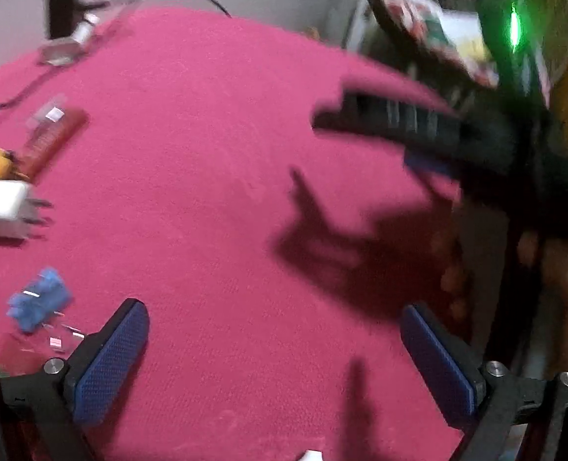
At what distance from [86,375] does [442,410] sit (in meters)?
0.104

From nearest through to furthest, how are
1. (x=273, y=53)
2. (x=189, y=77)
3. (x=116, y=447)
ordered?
(x=116, y=447) → (x=189, y=77) → (x=273, y=53)

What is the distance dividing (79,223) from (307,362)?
0.143 meters

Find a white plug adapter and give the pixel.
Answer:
(2, 207)

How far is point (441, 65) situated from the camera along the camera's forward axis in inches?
33.40

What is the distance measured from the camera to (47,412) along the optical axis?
45 mm

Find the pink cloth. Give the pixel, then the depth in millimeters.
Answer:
(229, 146), 212 millimeters

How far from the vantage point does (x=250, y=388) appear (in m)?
0.120

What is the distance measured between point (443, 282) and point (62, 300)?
0.193 metres

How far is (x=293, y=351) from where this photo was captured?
136mm

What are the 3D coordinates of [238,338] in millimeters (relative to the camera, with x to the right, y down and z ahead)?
(-21, 50, 133)

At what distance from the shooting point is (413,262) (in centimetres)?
18.6

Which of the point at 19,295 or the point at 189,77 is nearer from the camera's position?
the point at 19,295

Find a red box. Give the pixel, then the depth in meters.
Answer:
(51,141), 0.159 meters

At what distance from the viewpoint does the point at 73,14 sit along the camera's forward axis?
0.216 metres

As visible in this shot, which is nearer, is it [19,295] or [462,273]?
[19,295]

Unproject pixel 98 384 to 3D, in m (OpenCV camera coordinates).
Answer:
(-0.053, 0.045, 0.068)

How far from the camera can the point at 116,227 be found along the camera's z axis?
15.0cm

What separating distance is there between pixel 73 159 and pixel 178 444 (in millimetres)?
186

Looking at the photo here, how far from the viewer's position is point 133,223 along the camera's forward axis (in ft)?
0.507
